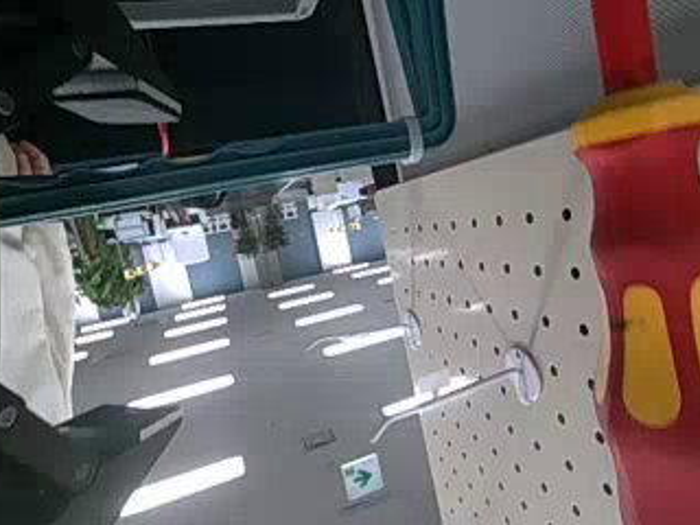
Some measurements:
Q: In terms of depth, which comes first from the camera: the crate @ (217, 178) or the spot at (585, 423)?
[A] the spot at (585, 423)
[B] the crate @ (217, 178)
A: [B] the crate @ (217, 178)
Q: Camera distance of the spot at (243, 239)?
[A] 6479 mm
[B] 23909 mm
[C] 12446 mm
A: [A] 6479 mm
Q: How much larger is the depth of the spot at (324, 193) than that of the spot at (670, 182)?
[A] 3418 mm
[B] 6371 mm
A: [B] 6371 mm
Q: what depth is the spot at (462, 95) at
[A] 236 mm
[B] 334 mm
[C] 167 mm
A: [B] 334 mm
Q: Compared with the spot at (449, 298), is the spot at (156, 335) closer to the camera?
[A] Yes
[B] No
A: [B] No
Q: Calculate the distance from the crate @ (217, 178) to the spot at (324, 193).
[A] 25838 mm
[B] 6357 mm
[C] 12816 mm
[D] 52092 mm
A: [B] 6357 mm
